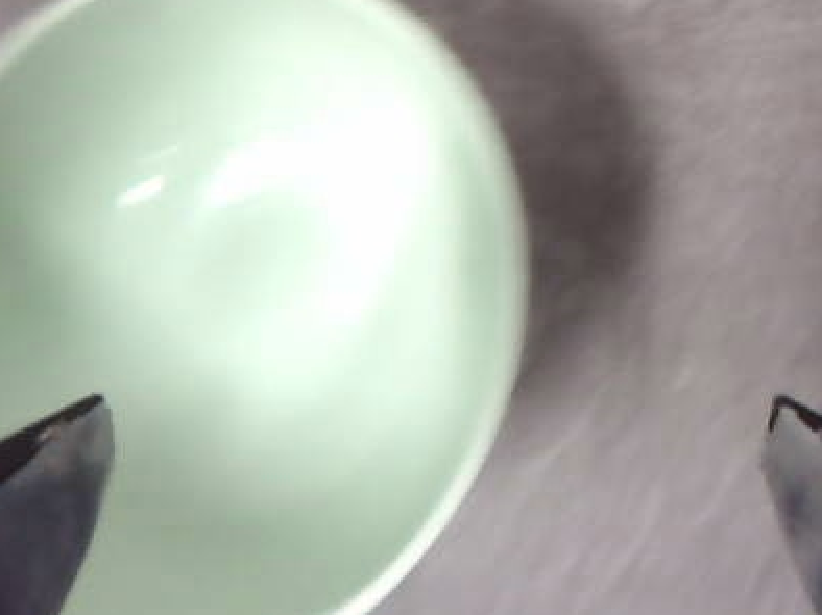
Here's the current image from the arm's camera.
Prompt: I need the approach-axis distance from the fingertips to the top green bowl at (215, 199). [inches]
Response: The gripper's remaining advance to be level with the top green bowl at (215, 199) is 3.8 in.

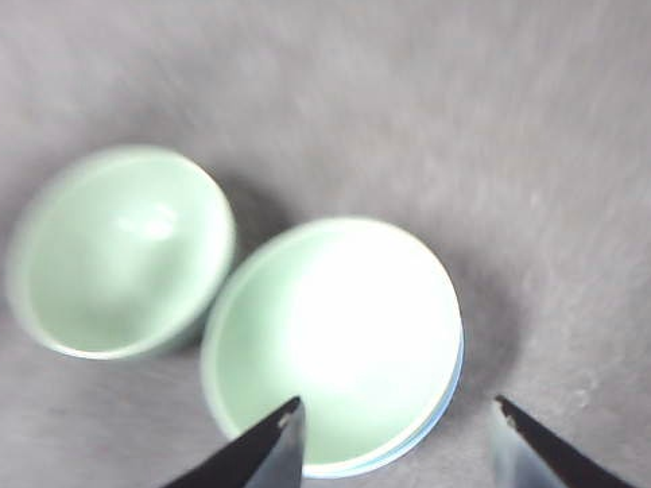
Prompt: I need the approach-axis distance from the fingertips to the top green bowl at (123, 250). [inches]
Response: The gripper's remaining advance to be level with the top green bowl at (123, 250) is 10.8 in.

